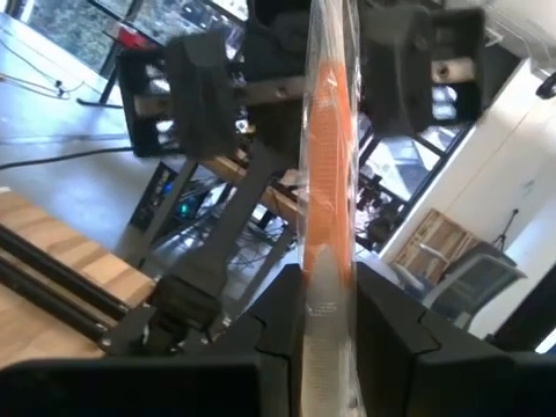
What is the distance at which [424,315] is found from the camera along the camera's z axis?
70mm

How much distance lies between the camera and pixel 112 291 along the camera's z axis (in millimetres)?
604

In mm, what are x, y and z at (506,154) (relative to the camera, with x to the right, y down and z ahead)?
(2356, -555, 3746)

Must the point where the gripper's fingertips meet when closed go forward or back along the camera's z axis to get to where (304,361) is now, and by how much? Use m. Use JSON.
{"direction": "back", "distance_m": 0.021}

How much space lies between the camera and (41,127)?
9.706 ft

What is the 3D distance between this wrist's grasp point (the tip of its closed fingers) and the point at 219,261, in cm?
39.7

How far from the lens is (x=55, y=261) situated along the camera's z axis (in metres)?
0.570

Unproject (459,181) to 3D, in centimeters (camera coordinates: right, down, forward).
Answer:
(193.5, -29.1, 391.2)

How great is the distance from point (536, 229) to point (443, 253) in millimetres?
931

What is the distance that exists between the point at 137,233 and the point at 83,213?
1.046 feet

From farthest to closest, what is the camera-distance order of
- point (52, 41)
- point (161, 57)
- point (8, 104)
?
point (52, 41), point (8, 104), point (161, 57)

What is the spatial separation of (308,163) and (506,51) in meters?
4.613

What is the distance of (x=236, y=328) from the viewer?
6.7 centimetres

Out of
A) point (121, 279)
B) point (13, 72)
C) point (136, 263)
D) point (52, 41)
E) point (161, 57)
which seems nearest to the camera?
point (161, 57)

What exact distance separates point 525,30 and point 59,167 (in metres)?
4.276

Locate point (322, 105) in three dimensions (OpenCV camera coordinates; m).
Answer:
(0.012, -0.028, 0.102)

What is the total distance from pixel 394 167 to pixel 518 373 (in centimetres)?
421.6

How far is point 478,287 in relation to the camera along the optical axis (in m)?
2.165

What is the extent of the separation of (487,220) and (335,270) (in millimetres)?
4388

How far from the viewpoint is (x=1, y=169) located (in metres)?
2.187

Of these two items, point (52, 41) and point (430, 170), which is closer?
point (430, 170)

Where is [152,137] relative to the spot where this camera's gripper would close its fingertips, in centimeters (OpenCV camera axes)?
(-8.1, -5.8, 9.4)

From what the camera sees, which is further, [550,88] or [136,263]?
[550,88]

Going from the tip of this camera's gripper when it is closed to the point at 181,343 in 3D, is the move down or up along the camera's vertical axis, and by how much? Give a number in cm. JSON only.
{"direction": "down", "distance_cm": 16.1}

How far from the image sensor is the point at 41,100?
344.2 cm

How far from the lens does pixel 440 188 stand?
3969 mm

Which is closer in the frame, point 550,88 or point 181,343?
point 181,343
